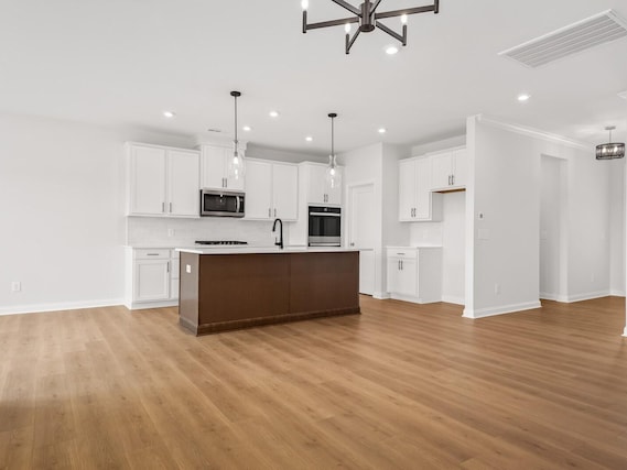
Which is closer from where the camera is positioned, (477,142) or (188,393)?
(188,393)

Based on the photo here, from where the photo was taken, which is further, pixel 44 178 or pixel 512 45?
pixel 44 178

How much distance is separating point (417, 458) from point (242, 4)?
9.86 ft

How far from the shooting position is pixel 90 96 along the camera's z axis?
462 cm

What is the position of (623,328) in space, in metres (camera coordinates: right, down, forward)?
(3.69, 1.12, 4.78)

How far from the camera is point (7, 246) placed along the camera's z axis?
526 centimetres

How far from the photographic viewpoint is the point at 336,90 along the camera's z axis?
176 inches

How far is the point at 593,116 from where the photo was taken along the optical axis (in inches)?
207

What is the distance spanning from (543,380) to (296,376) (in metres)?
1.87

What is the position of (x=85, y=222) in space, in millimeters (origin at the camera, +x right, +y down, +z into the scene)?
(-3345, -178, 5787)

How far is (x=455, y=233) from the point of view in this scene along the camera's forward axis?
659 cm

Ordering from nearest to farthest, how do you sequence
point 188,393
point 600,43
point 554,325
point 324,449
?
point 324,449 < point 188,393 < point 600,43 < point 554,325

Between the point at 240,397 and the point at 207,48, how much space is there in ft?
9.36

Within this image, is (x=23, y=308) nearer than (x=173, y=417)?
No

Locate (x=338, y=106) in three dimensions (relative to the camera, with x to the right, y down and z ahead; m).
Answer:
(0.32, -1.63, 5.02)

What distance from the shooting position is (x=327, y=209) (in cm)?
767

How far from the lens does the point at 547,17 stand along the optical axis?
9.56 feet

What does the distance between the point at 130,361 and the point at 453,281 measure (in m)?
5.07

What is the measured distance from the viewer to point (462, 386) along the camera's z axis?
2.87 m

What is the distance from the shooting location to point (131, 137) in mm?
6125

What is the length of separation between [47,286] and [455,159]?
622 centimetres

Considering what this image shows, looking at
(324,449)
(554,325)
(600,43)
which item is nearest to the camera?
(324,449)

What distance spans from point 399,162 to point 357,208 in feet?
3.82
